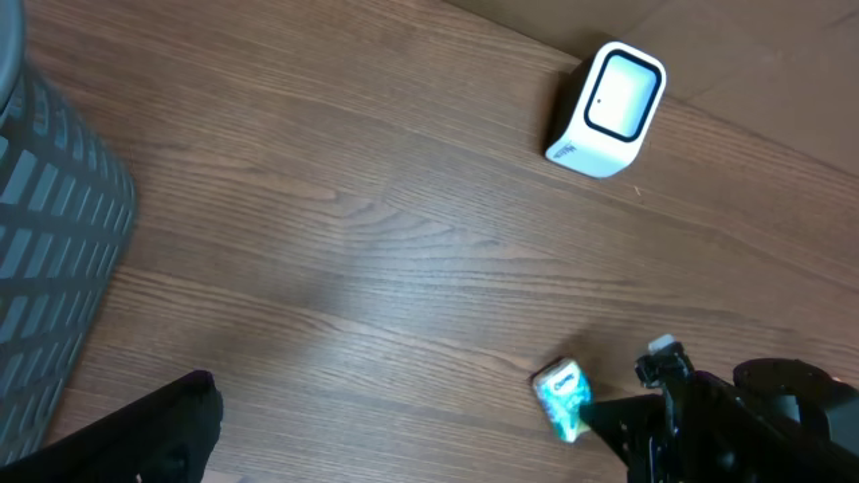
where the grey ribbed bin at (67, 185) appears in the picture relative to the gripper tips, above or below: above
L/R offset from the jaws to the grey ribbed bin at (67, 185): 20.7 cm left
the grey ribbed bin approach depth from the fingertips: 16.4 cm
